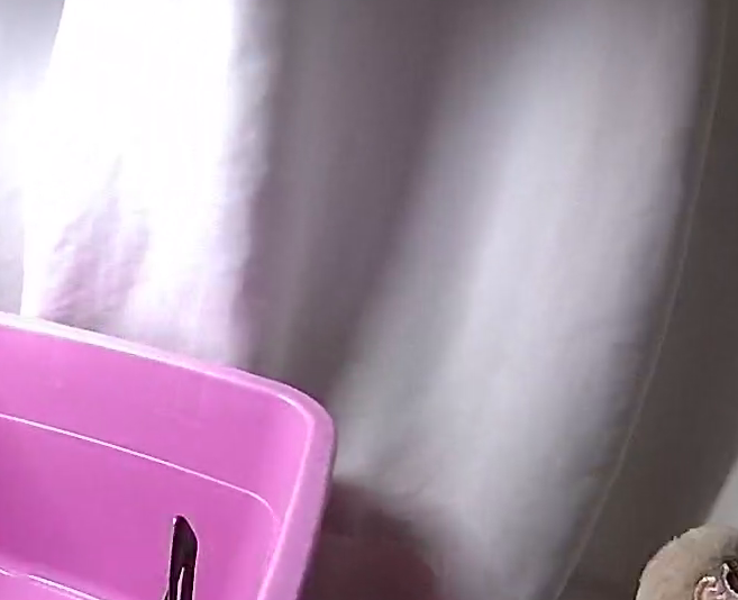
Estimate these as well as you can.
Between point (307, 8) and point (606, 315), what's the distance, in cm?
20.7 centimetres
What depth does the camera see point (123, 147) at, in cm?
34.5 centimetres
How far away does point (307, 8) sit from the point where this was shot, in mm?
330 millimetres
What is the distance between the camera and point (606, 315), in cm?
33.9 centimetres
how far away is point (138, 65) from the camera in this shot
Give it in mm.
327 millimetres
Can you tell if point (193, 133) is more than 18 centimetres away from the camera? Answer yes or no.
yes
